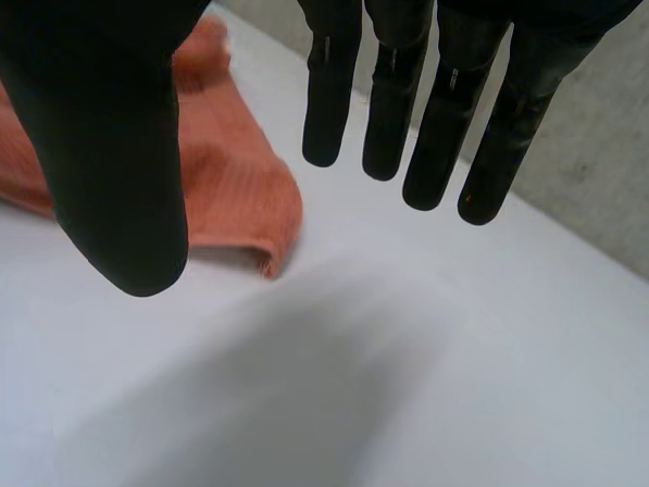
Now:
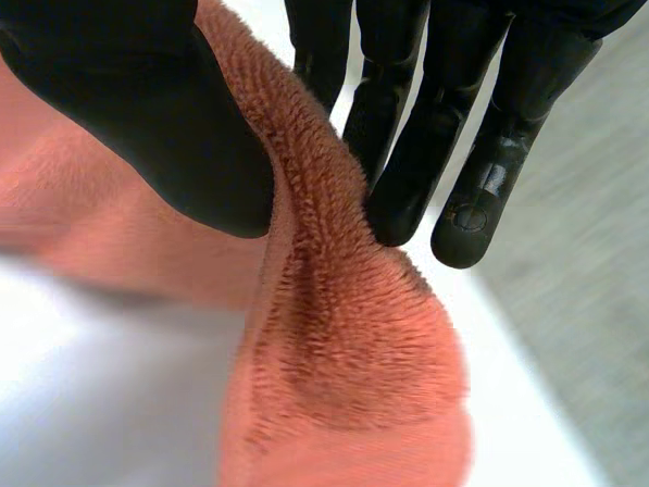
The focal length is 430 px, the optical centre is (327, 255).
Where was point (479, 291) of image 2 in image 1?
[540, 217]
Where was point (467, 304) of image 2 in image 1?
[535, 232]
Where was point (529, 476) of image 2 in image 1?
out of view
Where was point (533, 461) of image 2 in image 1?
out of view
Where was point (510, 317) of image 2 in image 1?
[585, 235]
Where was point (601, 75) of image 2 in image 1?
out of view
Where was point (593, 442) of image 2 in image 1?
out of view
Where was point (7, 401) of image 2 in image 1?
[4, 479]
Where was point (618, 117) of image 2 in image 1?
out of view
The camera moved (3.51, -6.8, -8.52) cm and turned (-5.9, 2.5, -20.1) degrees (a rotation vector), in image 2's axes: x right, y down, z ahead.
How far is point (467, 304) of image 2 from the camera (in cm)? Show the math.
Match in image 1: (535, 232)
Lens distortion: small
With the camera's turn undone = (535, 232) rotated by (5.9, -2.5, 20.1) degrees = (516, 258)
Shift in x = 516 - 467 = 49 px
Pixels from centre = 516 - 327 = 189 px
Depth = (focal length * move right - pixels from centre * move ahead) / shift = (430 * 3.51 - 189 * (-8.52)) / 49 = (1509.3 - (-1610.28)) / 49 = 3119.58 / 49 = 63.7 cm
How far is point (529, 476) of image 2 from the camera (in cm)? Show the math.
Match in image 1: out of view, so can't triangulate
Estimated depth: about 53.8 cm
